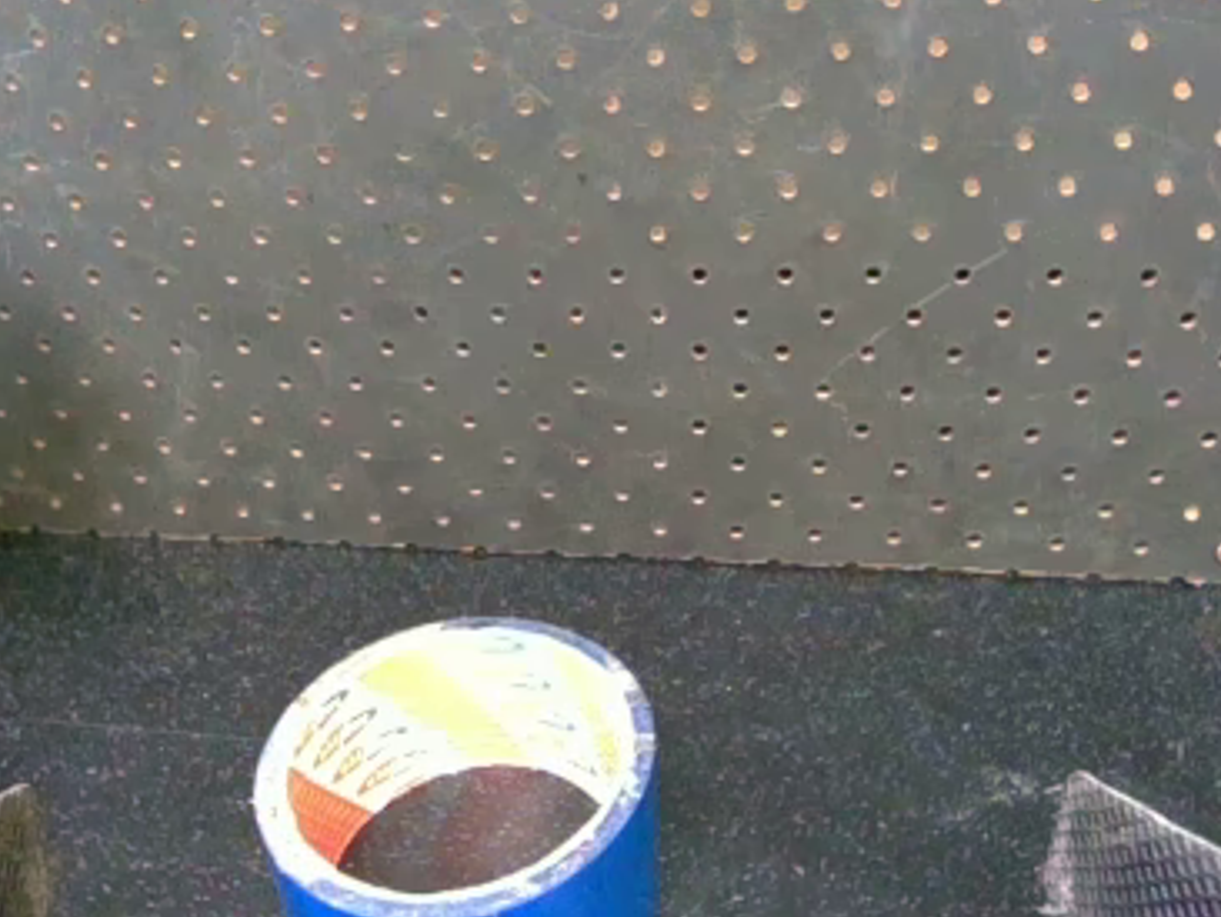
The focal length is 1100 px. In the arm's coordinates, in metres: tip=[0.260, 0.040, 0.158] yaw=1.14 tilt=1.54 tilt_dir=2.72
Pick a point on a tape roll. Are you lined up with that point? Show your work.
Tape roll: pixel (458, 828)
Spot straight below the gripper: below the image
Offset right in the image ~ -0.036 m
Offset up in the image ~ 0.130 m
Image right, in the arm's axes = (cos(yaw), sin(yaw)) = (cos(1.14), sin(1.14)) = (0.418, 0.909)
Image up, in the arm's axes = (-sin(yaw), cos(yaw)) = (-0.909, 0.418)
Move = offset right * image right + offset up * image up = -0.036 * (0.418, 0.909) + 0.130 * (-0.909, 0.418) = (-0.133, 0.022) m
New position = tip + move = (0.260, 0.040) + (-0.133, 0.022) = (0.127, 0.062) m
Length of the move = sqrt((-0.133)**2 + 0.022**2) = 0.135 m
Lined up (within 0.02 m)? 0.135 >= 0.02, so no
